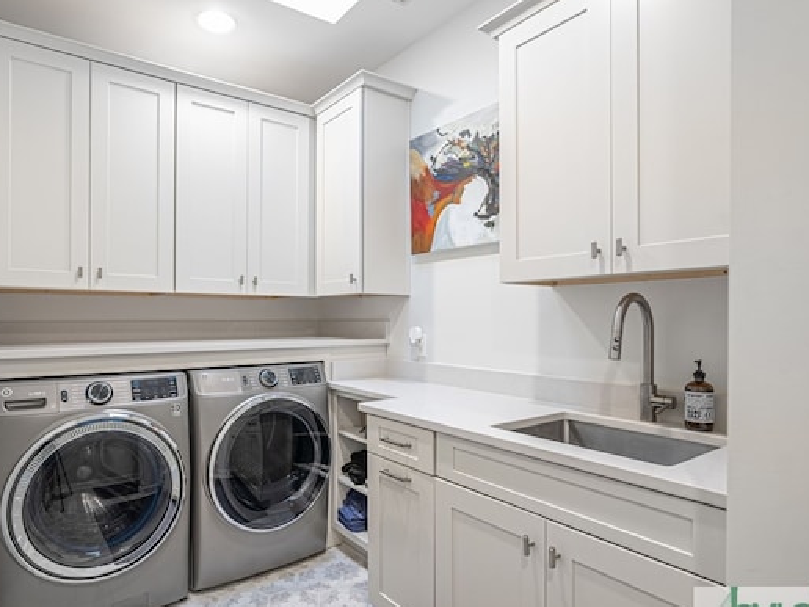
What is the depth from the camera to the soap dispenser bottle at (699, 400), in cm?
146.7
